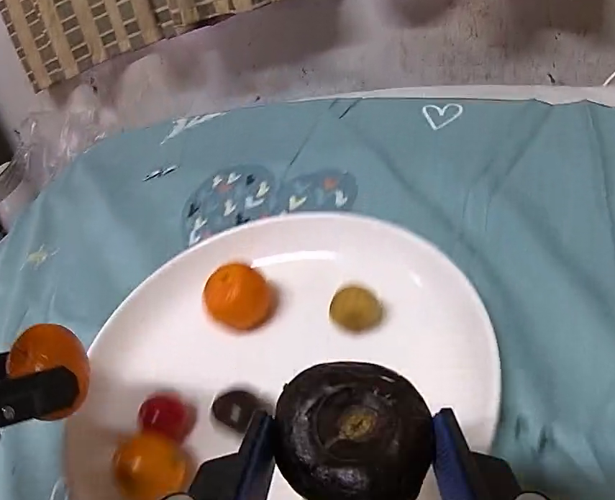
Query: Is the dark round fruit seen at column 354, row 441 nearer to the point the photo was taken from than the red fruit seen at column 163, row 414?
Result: Yes.
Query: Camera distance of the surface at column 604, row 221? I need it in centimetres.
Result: 25.7 centimetres.
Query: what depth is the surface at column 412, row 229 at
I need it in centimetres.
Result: 30.8 centimetres.
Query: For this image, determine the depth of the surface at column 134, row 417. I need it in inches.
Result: 10.1 inches.
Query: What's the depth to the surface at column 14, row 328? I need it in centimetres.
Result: 37.9 centimetres.
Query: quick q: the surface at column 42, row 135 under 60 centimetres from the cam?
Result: No.
